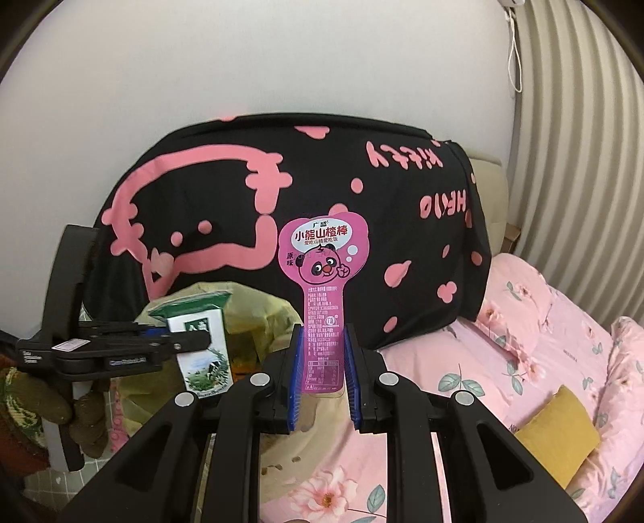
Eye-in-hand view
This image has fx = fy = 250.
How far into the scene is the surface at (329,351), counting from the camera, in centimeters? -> roughly 11.5 cm
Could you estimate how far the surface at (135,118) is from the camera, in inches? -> roughly 10.5 in
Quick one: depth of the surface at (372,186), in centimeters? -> roughly 44.7 cm
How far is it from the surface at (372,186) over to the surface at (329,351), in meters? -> roughly 0.398 m
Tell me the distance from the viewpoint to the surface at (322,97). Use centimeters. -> roughly 43.8 cm
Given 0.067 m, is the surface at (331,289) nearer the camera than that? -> no
